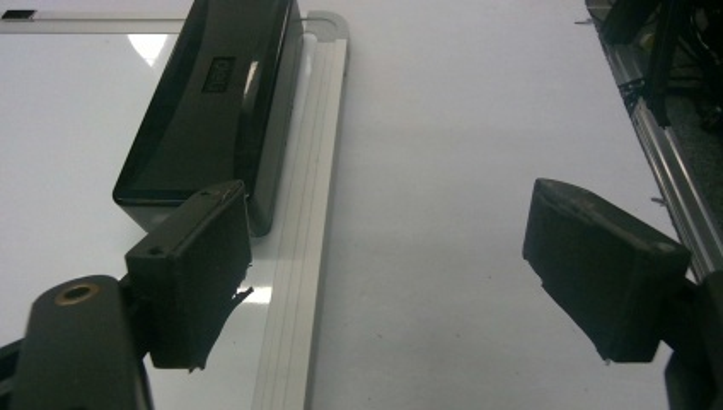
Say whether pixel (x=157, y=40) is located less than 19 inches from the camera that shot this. Yes
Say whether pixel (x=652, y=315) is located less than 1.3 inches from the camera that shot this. No
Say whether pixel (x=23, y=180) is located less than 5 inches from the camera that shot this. No
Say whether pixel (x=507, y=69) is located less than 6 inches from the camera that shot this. No
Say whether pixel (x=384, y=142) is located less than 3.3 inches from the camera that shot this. No
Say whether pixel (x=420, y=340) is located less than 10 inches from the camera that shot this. Yes
